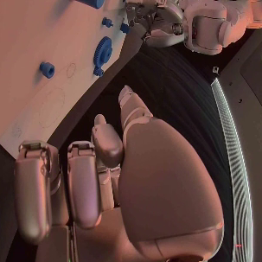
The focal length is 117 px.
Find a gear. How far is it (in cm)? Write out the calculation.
Pixel: (105, 50)
Edge pixels: (94, 74), (109, 38)
Size in the image = √((109 − 94)² + (74 − 38)²) = 39 px
True size ≈ 7.9 cm
Distance = focal length × true size ÷ size in the image = 117 × 7.9 ÷ 39 = 23.7 cm
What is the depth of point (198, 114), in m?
1.389
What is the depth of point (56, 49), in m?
0.112
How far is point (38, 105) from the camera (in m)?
0.134
